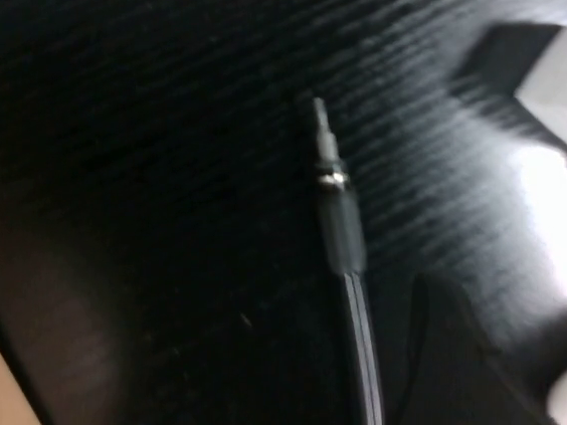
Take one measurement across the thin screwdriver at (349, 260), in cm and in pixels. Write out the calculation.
Actual span ≈ 1.2 cm
Edges: (329, 264), (366, 258)
Span in pixels = √((366 − 329)² + (264 − 258)²) = 37 px
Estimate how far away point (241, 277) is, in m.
0.18
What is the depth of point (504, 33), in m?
0.18
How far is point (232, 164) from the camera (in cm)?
17.8
